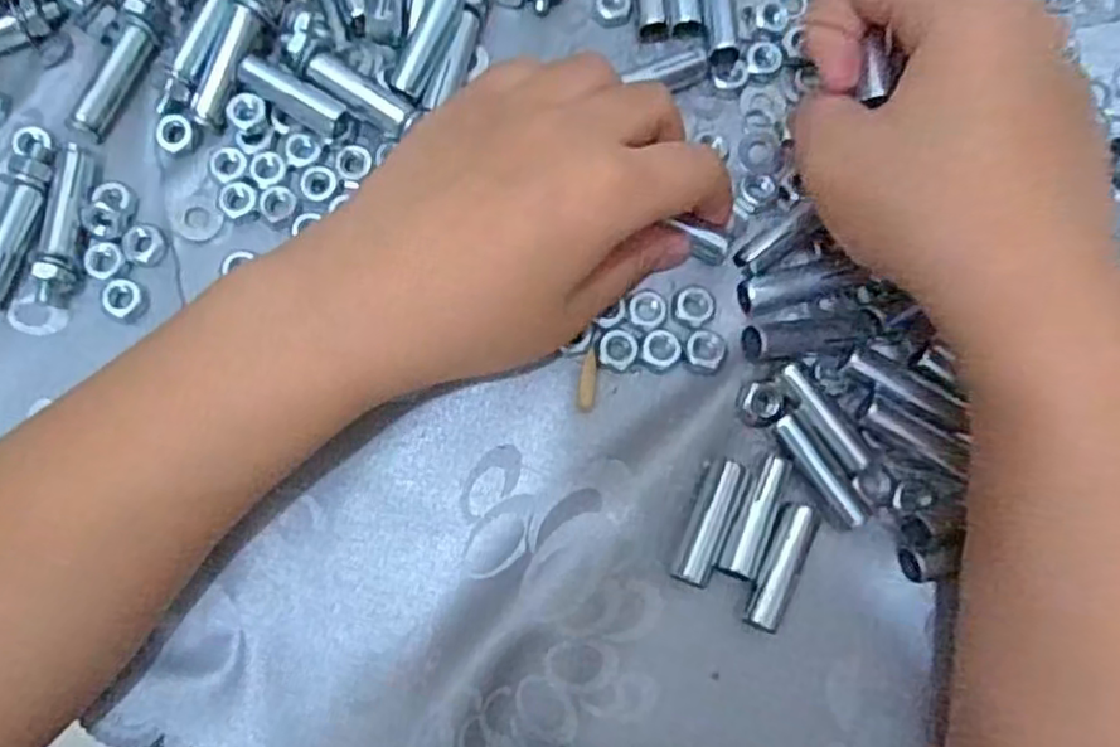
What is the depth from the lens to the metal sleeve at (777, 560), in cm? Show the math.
Opposite edges: (806, 502), (758, 630)
Actual span across the view ≈ 4.1 cm
Span in the image = √((806 − 758)² + (630 − 502)²) = 137 px
Focal length ≈ 850 px
Distance from the camera = focal length × actual span ÷ span in the image = 850 × 4.1 ÷ 137 = 25.4 cm
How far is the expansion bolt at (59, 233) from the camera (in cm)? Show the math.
Opposite edges: (84, 144), (44, 304)
Actual span across the view ≈ 5.4 cm
Span in the image = √((84 − 44)² + (304 − 144)²) = 165 px
Distance from the camera = focal length × actual span ÷ span in the image = 850 × 5.4 ÷ 165 = 27.8 cm
